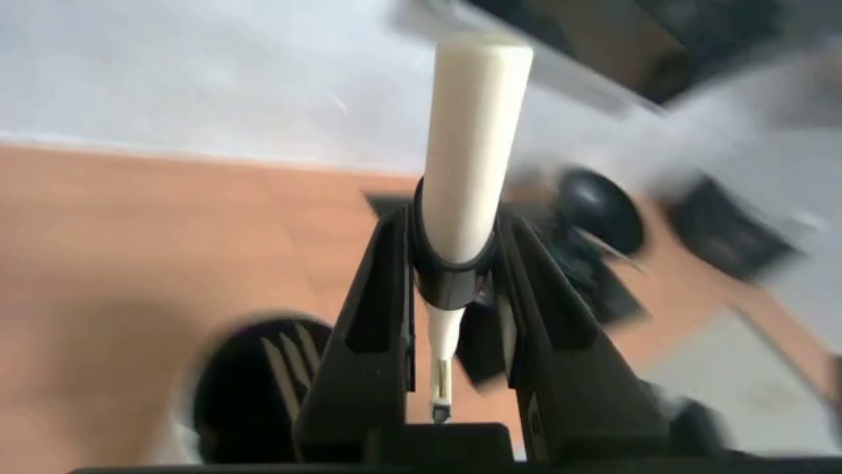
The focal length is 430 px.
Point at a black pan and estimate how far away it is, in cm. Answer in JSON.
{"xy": [599, 211], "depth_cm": 107.6}
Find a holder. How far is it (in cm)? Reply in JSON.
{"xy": [245, 396], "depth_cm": 27.5}
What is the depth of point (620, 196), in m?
1.033
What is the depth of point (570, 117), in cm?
103.6
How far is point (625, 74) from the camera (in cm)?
84.4
